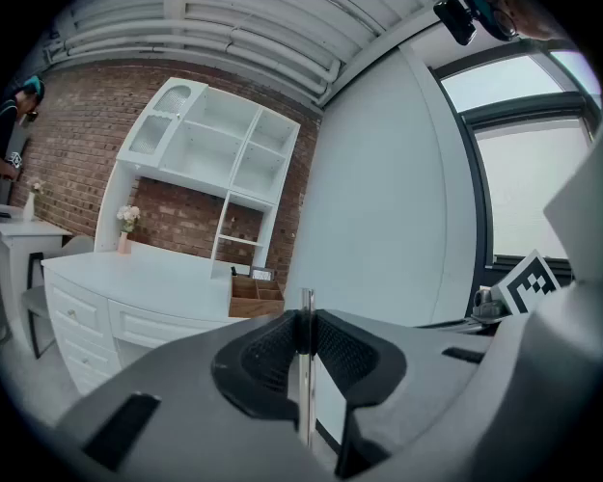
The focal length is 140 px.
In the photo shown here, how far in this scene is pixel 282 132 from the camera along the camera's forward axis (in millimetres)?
983

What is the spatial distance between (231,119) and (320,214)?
3.344 feet

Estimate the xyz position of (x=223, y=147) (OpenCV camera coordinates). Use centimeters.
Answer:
(-52.3, -63.0, 80.7)

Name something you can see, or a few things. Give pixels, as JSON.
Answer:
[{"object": "organiser", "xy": [254, 295]}]

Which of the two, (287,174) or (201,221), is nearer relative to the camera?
(201,221)

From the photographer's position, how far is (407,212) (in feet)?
1.84

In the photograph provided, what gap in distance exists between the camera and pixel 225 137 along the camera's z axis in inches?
27.85

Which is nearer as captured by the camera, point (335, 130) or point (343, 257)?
point (343, 257)

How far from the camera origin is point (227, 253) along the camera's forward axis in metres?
1.00

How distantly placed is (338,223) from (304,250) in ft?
1.18

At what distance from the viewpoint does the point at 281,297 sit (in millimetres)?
537

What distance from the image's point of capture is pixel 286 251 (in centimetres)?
122.4

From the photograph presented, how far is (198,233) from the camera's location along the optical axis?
0.90 meters

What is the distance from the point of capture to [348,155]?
0.94 metres

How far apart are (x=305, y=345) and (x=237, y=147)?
3.523 feet

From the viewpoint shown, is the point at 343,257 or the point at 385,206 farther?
the point at 343,257

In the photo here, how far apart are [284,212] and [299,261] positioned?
431 mm

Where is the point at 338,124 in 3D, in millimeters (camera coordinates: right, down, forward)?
(337, -1076, 1113)
